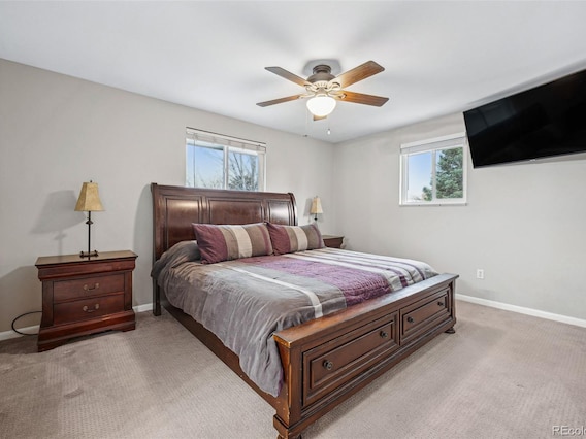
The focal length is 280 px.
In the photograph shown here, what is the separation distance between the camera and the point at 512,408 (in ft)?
5.58

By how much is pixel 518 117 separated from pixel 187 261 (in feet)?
12.3

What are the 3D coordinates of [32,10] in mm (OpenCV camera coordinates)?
(-1794, -1437, 1926)

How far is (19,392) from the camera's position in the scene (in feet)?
5.77

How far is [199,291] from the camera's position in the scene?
2.28 metres

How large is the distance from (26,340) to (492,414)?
360 cm

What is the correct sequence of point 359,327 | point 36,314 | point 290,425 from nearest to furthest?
point 290,425, point 359,327, point 36,314

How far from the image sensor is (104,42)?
2.28 metres

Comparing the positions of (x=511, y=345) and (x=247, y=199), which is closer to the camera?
(x=511, y=345)

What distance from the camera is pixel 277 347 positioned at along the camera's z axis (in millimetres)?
1486

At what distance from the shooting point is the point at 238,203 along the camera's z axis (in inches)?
153

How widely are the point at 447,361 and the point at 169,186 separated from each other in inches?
130

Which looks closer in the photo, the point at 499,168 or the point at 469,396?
the point at 469,396

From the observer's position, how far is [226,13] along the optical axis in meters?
1.94

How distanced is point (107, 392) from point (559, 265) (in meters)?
4.27

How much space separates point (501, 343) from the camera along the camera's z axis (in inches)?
100

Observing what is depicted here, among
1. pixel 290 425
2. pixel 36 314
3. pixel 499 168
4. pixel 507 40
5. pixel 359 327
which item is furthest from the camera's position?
pixel 499 168

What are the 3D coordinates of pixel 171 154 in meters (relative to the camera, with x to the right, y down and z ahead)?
(-1.50, -0.81, 3.49)

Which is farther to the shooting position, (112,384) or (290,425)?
(112,384)

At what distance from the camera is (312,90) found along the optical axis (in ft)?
8.26

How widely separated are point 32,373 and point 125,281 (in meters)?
0.91

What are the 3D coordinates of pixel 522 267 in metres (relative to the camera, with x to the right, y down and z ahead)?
(2.64, 0.55, 3.32)

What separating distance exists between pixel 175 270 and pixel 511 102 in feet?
12.7
